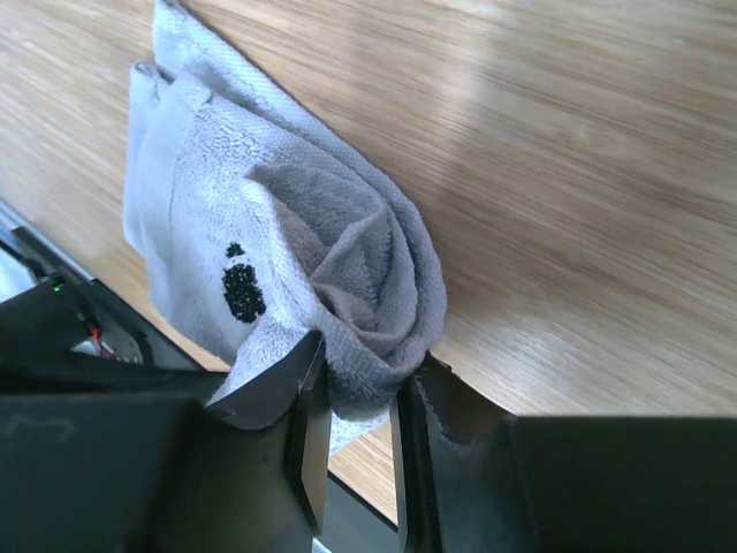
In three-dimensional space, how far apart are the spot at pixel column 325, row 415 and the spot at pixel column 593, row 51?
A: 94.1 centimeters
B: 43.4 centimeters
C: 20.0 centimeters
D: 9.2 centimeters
D
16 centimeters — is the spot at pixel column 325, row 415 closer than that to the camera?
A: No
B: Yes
B
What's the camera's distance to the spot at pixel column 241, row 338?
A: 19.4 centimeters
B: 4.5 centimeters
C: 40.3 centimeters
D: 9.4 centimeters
A
